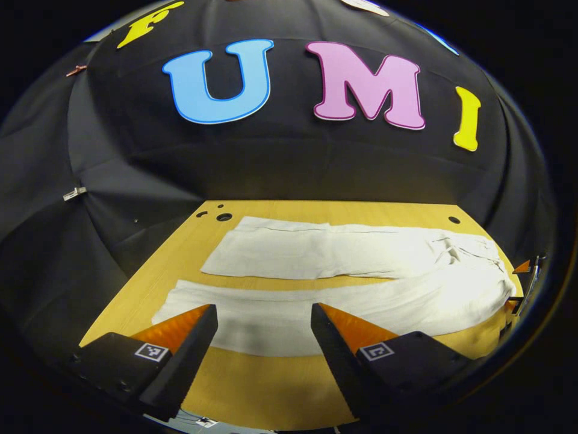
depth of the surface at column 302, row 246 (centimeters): 43.4
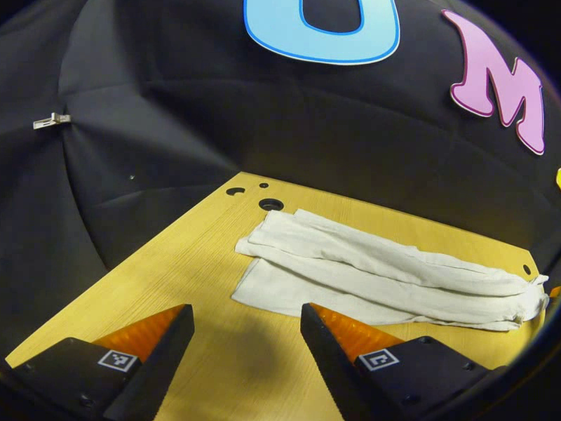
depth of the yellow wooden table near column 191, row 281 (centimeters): 25.5
